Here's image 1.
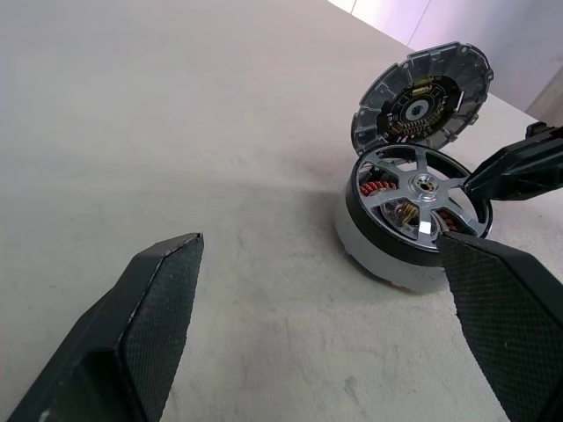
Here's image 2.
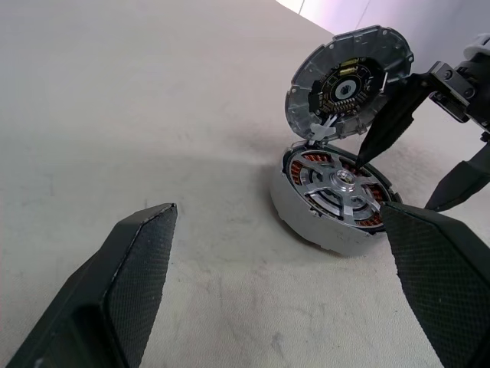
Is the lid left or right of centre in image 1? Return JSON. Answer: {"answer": "right"}
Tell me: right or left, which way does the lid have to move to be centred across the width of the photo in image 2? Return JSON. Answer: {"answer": "left"}
